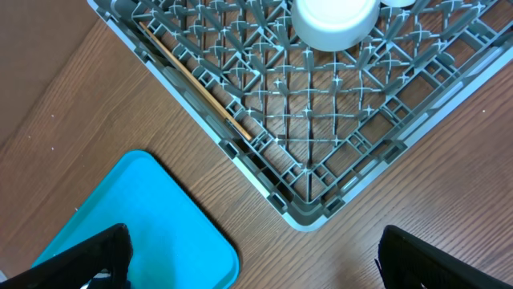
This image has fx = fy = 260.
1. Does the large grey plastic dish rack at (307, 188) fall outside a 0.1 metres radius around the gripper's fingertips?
yes
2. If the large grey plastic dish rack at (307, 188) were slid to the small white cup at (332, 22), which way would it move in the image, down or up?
up
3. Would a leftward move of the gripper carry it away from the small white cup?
yes
